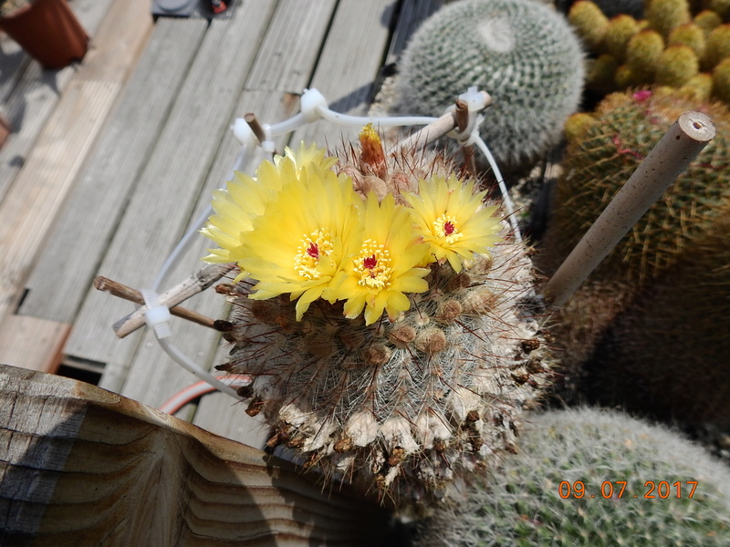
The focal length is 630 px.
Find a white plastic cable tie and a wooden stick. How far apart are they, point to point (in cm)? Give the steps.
White plastic cable tie: pixel (156, 314), depth ≈ 26.7 cm
Wooden stick: pixel (632, 202), depth ≈ 23.4 cm
Difference across the image ≈ 19.2 cm
Depth difference = 26.7 - 23.4 = 3.3 cm
Distance = sqrt(difference across the image^2 + depth difference^2) = sqrt(19.2^2 + 3.3^2) = 19.5 cm
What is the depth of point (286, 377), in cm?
25.1
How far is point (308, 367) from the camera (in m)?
0.246
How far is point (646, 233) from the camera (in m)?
0.391
